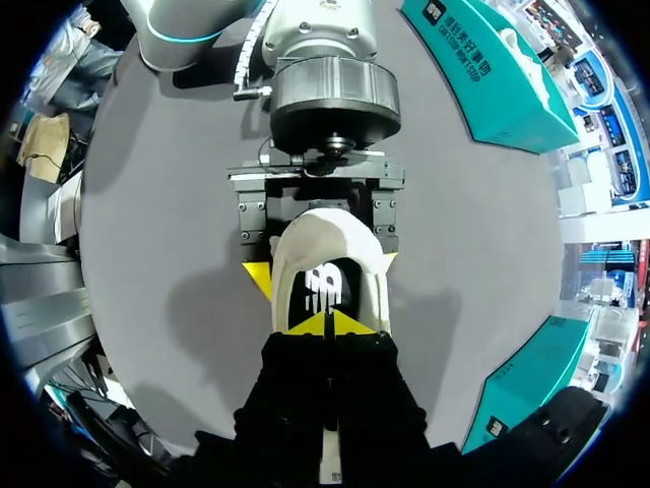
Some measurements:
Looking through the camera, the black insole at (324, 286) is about 6.5 inches away.
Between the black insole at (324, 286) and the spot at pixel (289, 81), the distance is 5.5 inches.
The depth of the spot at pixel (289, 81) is 2.9 inches.
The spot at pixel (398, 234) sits 8.8 inches from the camera.
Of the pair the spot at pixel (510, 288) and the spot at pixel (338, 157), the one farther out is the spot at pixel (510, 288).
